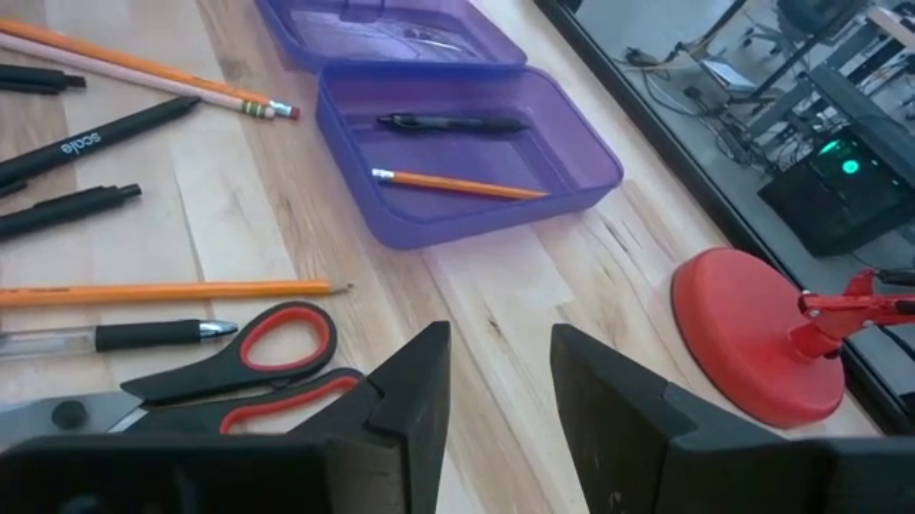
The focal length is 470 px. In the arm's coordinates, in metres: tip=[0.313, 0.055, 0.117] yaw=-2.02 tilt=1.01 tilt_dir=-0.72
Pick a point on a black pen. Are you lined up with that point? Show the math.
Black pen: at (62, 152)
Where the gripper would land if lowered vertically: (366, 456)
Error right in the picture: about -0.173 m
Error up in the picture: about 0.130 m
Picture right, in the arm's axes = (cos(yaw), sin(yaw)) = (cos(-2.02), sin(-2.02)) = (-0.434, -0.901)
Picture up, in the arm's axes = (-sin(yaw), cos(yaw)) = (0.901, -0.434)
Move = error right * picture right + error up * picture up = -0.173 * (-0.434, -0.901) + 0.130 * (0.901, -0.434) = (0.192, 0.099) m
New position = tip + move = (0.313, 0.055) + (0.192, 0.099) = (0.505, 0.154) m
Length of the move = sqrt(0.192^2 + 0.099^2) = 0.216 m
Lined up (within 0.02 m)? 0.216 >= 0.02, so no
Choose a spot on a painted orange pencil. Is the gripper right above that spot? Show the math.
Painted orange pencil: at (402, 177)
Where the gripper would land if lowered vertically: (366, 456)
Error right in the picture: about 0.003 m
Error up in the picture: about 0.178 m
Picture right, in the arm's axes = (cos(yaw), sin(yaw)) = (cos(-2.02), sin(-2.02)) = (-0.434, -0.901)
Picture up, in the arm's axes = (-sin(yaw), cos(yaw)) = (0.901, -0.434)
Move = error right * picture right + error up * picture up = 0.003 * (-0.434, -0.901) + 0.178 * (0.901, -0.434) = (0.159, -0.080) m
New position = tip + move = (0.313, 0.055) + (0.159, -0.080) = (0.472, -0.025) m
Length of the move = sqrt(0.159^2 + (-0.080)^2) = 0.178 m
Lined up (within 0.02 m)? 0.178 >= 0.02, so no
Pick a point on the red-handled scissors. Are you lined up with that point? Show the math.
Red-handled scissors: at (137, 409)
Where the gripper would land if lowered vertically: (366, 456)
Error right in the picture: about -0.096 m
Error up in the picture: about 0.009 m
Picture right, in the arm's axes = (cos(yaw), sin(yaw)) = (cos(-2.02), sin(-2.02)) = (-0.434, -0.901)
Picture up, in the arm's axes = (-sin(yaw), cos(yaw)) = (0.901, -0.434)
Move = error right * picture right + error up * picture up = -0.096 * (-0.434, -0.901) + 0.009 * (0.901, -0.434) = (0.050, 0.083) m
New position = tip + move = (0.313, 0.055) + (0.050, 0.083) = (0.363, 0.138) m
Length of the move = sqrt(0.050^2 + 0.083^2) = 0.097 m
Lined up (within 0.02 m)? 0.097 >= 0.02, so no
